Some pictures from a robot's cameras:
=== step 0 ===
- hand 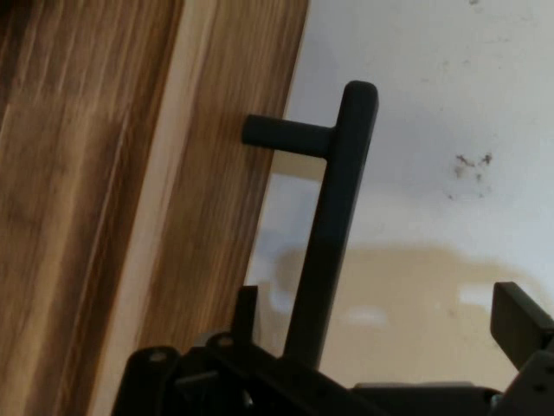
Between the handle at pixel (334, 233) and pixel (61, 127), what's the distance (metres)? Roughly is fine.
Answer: 0.11
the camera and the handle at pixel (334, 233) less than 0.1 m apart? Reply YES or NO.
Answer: NO
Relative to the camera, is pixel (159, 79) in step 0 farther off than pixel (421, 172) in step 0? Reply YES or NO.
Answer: NO
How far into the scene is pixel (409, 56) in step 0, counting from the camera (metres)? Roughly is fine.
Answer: 0.29
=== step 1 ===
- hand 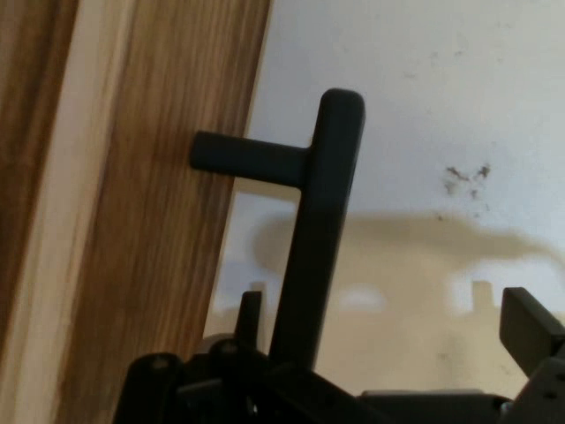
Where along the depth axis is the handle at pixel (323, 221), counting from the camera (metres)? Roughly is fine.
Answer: 0.17
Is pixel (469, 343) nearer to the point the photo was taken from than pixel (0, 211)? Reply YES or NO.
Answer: NO
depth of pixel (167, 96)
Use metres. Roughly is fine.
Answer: 0.18
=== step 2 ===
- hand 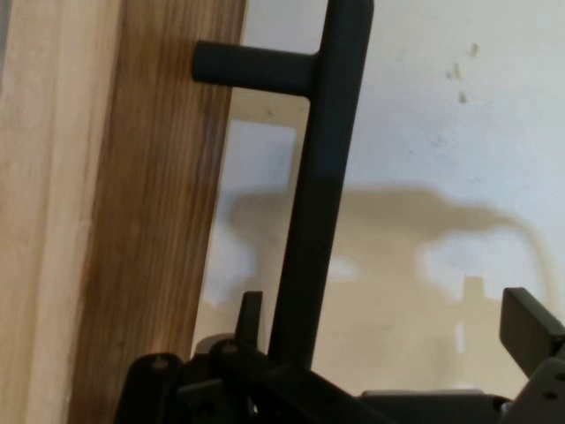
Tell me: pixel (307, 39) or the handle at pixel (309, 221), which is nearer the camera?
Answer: handle at pixel (309, 221)
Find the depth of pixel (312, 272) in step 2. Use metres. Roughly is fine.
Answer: 0.16
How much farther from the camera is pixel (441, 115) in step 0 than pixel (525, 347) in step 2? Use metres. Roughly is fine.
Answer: 0.13
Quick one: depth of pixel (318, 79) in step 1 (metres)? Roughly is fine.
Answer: 0.25
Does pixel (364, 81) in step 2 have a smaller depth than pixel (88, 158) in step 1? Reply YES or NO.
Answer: NO
